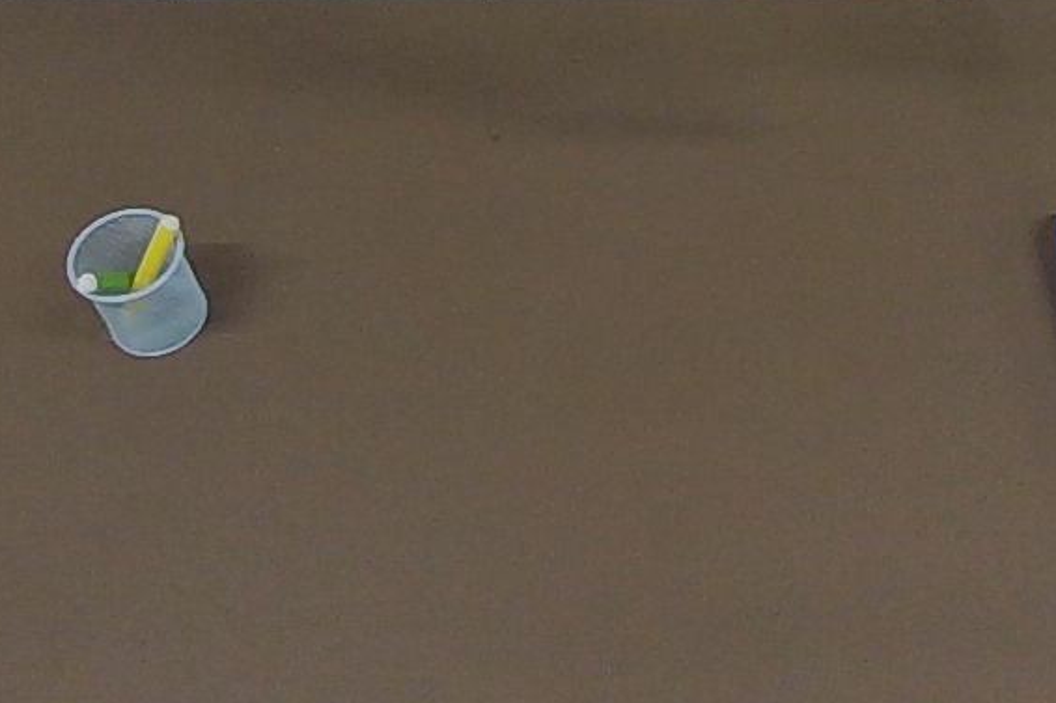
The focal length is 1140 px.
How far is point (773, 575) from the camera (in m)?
0.881
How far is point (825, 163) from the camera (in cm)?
111.7
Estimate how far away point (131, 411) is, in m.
0.950
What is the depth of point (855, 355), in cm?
99.4
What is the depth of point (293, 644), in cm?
84.7
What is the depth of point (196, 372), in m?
0.972
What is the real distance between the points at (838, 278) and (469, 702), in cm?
47.4
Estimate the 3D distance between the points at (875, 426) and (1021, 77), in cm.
43.2
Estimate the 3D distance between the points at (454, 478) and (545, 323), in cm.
16.0
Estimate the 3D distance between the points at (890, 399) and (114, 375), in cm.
65.8
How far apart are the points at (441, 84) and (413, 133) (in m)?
0.067
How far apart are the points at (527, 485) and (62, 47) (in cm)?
69.3
